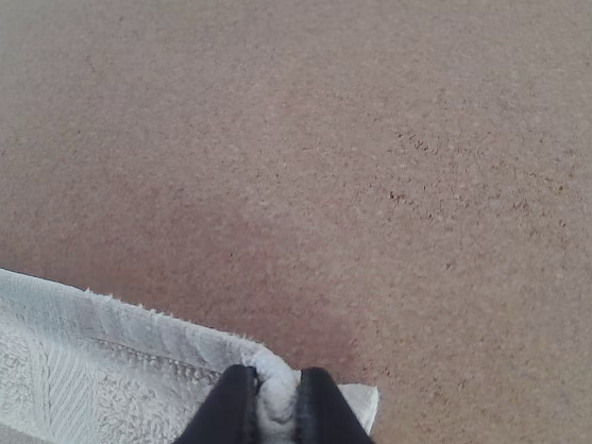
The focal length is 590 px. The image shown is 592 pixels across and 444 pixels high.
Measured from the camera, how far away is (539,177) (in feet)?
0.713

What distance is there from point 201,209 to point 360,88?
8.5 centimetres

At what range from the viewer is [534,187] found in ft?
0.712

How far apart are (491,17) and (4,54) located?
279mm

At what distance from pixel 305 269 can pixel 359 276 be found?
0.022 meters

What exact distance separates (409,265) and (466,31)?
0.356 feet

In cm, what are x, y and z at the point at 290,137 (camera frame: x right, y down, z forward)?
(-0.2, -3.6, 24.6)

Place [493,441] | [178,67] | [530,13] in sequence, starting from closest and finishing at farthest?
[493,441]
[530,13]
[178,67]

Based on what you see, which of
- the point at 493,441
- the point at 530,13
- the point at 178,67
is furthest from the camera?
the point at 178,67

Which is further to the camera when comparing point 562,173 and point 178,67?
point 178,67

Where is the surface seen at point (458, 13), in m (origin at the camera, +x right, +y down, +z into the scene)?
(0.074, -0.096, 0.241)

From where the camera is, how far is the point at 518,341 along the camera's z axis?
20.5 cm

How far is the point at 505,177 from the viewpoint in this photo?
221 millimetres

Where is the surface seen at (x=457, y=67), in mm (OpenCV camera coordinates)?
(69, -67, 235)

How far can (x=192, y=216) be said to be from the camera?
0.248 m

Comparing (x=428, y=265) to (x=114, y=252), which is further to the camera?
(x=114, y=252)

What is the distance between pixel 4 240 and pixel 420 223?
0.206 metres

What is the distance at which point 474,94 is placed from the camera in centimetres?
23.1

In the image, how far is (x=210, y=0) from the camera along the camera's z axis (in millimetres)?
273

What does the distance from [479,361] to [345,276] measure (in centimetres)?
6.2

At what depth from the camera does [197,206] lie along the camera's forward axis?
248 mm

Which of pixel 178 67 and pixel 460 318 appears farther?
pixel 178 67

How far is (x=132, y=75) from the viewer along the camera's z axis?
0.275m
